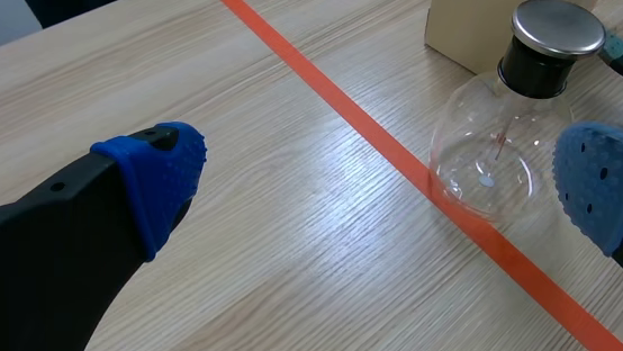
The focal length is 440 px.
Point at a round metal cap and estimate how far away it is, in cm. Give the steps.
Position in the image: (556, 27)
Endpoints: (513, 17), (604, 40)
Size in the image = √((604 − 513)² + (40 − 17)²) = 94 px
Actual size ≈ 4.6 cm
Depth = focal length × actual size / size in the image = 440 × 4.6 / 94 = 21.5 cm
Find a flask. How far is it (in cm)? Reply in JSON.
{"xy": [500, 125], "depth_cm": 27.9}
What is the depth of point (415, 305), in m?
0.288
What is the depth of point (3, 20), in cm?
91.5
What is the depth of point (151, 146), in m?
0.090
